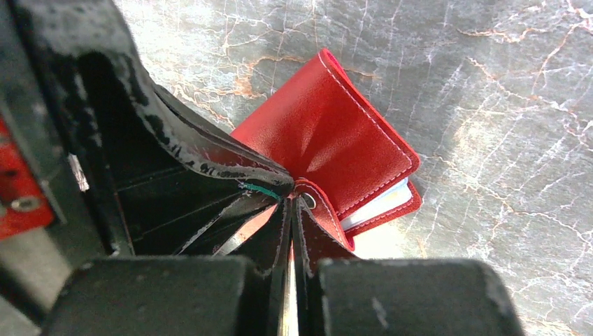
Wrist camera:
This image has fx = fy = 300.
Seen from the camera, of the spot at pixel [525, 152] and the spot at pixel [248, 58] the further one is the spot at pixel [248, 58].
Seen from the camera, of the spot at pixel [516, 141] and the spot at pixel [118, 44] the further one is the spot at pixel [516, 141].
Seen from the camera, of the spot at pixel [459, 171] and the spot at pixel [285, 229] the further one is the spot at pixel [459, 171].
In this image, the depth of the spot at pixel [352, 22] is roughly 5 inches.
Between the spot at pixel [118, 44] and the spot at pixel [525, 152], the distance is 6 inches.
